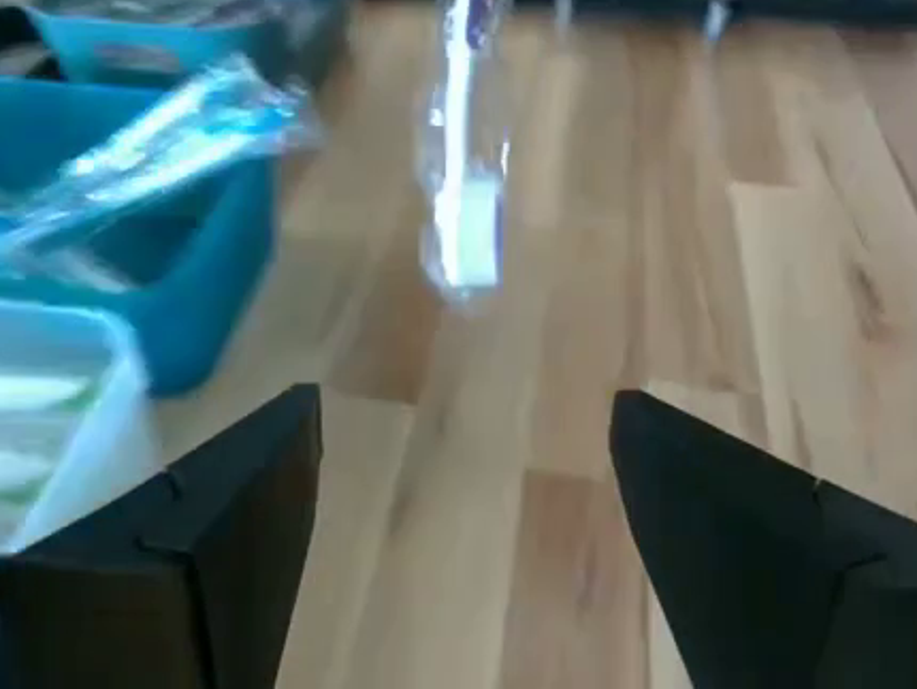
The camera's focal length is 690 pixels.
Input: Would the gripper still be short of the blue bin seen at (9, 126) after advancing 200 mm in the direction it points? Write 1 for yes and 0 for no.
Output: 1
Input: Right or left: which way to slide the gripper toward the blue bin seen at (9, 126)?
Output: left
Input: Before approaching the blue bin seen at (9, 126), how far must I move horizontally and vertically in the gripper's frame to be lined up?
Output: left: 207 mm / up: 26 mm
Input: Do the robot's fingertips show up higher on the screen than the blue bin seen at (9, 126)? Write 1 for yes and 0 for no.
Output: 0
